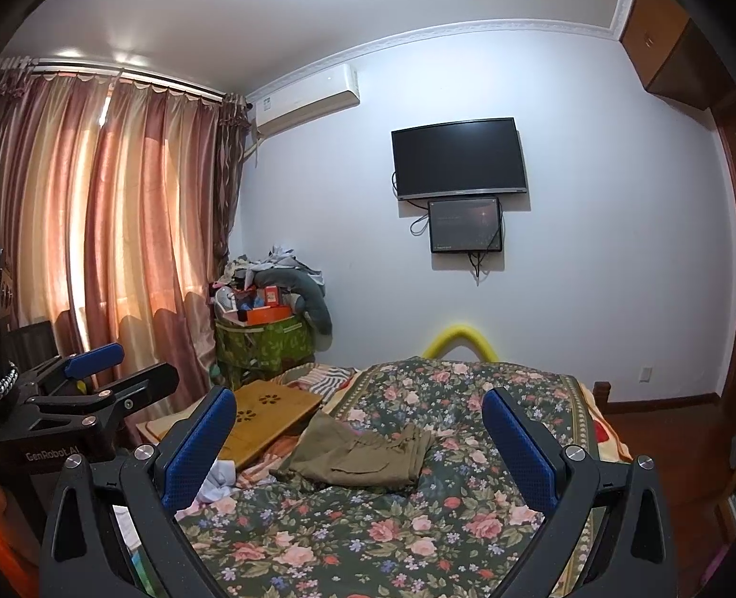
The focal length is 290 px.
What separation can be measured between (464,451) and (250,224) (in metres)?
2.209

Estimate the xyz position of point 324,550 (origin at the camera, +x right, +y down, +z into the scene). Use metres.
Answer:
(-0.055, 0.334, 0.280)

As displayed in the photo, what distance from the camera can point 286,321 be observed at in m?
1.764

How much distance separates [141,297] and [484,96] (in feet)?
7.654

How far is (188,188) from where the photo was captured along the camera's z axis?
1.704 m

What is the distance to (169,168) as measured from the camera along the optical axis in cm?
153.8

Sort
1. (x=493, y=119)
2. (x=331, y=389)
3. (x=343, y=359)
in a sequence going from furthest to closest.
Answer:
(x=343, y=359), (x=493, y=119), (x=331, y=389)

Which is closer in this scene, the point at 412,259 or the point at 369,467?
the point at 369,467

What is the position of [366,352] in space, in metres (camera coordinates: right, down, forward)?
(-0.010, 0.348, 1.909)

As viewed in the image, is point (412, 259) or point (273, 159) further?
point (273, 159)

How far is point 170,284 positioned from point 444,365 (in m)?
1.638

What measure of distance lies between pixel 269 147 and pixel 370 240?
1.172 meters

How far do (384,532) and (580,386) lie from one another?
0.748 meters

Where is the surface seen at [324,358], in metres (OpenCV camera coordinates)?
(-0.311, 0.427, 2.058)

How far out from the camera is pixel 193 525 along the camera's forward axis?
33.5cm

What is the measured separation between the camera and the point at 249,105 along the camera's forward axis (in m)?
1.991

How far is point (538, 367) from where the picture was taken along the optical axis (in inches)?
57.23

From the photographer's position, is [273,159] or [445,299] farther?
[273,159]

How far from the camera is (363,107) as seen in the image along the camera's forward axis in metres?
1.648

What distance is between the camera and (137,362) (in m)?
1.242

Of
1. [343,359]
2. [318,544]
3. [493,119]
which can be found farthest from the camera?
[343,359]

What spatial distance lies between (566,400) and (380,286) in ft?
4.338

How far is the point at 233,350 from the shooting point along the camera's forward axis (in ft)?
5.798
